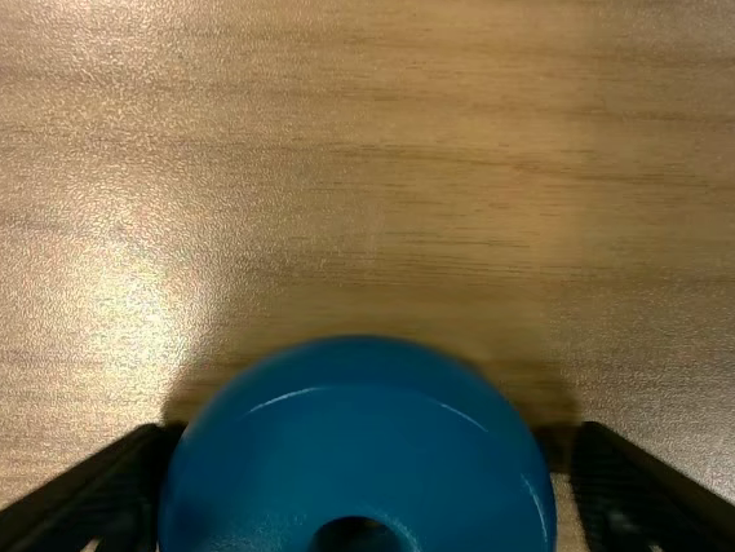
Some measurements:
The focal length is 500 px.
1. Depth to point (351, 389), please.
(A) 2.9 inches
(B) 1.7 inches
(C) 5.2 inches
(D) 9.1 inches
A
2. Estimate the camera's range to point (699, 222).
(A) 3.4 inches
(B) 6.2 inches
A
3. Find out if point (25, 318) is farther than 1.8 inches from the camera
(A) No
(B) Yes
B
